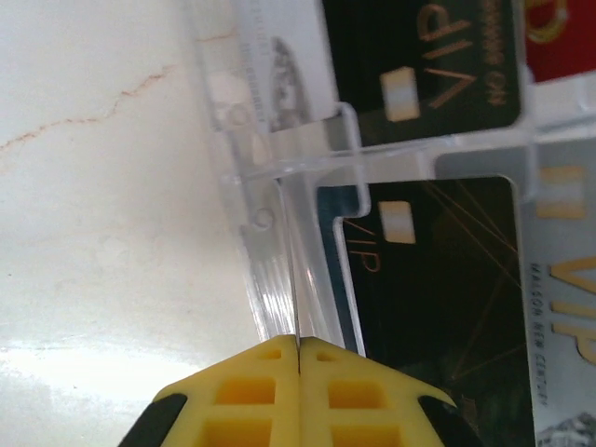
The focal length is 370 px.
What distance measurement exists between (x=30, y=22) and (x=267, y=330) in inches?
4.94

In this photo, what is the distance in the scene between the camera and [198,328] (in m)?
0.136

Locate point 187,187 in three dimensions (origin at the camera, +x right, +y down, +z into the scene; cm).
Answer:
(-3.7, -1.2, 12.5)

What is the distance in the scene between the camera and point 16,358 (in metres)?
0.123

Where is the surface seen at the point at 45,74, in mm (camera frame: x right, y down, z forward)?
(-76, -45, 110)

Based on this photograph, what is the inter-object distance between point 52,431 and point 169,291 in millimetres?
66

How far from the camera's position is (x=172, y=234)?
127 mm

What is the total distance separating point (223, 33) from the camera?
0.119 meters

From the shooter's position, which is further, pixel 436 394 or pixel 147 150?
pixel 147 150

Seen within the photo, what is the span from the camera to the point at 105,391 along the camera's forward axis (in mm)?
132

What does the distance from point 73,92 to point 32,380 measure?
0.323 feet

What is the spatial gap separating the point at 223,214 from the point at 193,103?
0.039 m

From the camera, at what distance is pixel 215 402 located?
0.063 meters

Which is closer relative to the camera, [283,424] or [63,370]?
[283,424]

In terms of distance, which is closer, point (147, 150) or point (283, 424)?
point (283, 424)

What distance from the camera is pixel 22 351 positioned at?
12.3 centimetres

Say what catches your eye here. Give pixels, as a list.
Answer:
- silvery card (563, 308)
- clear tray (251, 186)
- red card (559, 38)

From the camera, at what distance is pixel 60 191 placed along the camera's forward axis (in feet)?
0.382
